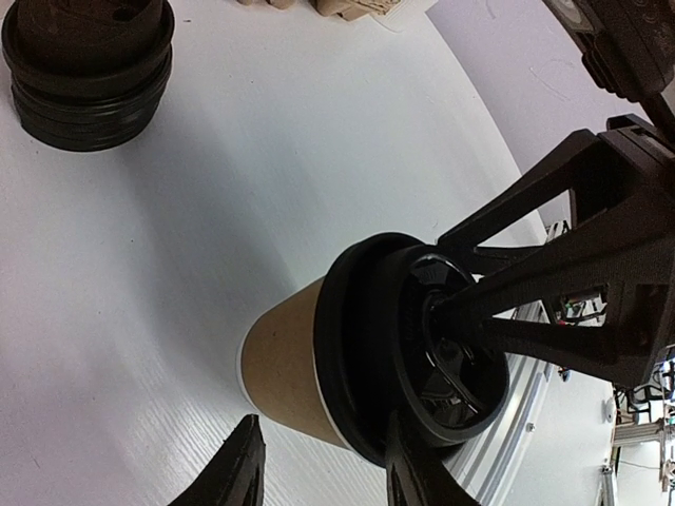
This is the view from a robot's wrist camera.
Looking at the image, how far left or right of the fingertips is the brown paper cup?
Left: 1.9 cm.
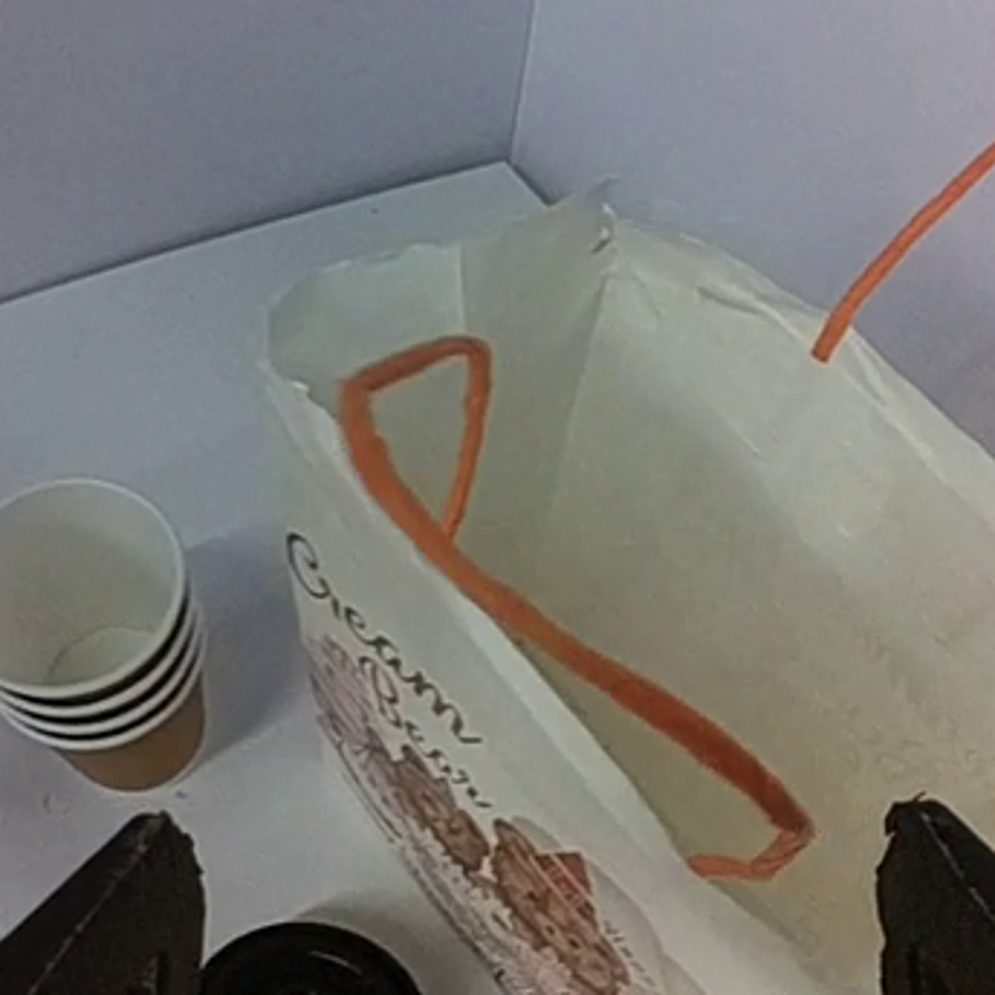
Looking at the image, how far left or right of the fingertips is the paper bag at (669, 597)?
Right: 4.5 cm.
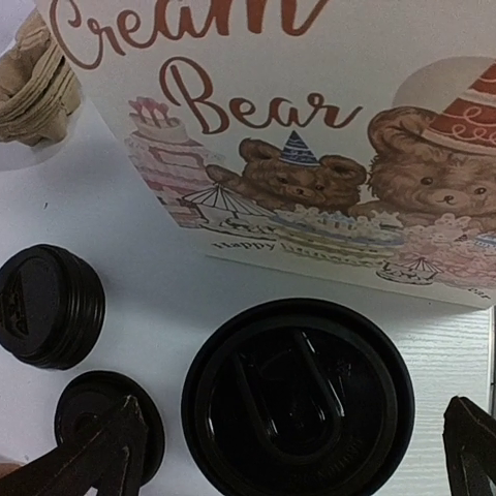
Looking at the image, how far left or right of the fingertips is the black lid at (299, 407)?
Right: 0.1 cm.
